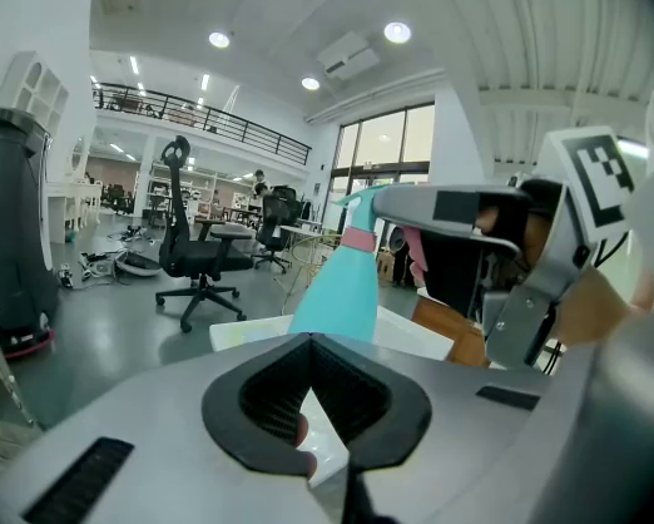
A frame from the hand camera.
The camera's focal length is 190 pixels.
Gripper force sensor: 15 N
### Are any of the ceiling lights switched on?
Yes, several are lit.

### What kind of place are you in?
A large indoor office or workshop

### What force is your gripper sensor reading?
15 N

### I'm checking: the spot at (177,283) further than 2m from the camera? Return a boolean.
false

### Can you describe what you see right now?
I see a teal and pink spray bottle by a gripper with a black-and-white square marker, with black jaws in front of me and a large, bright room with office chairs behind.

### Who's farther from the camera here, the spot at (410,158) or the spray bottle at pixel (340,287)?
the spot at (410,158)

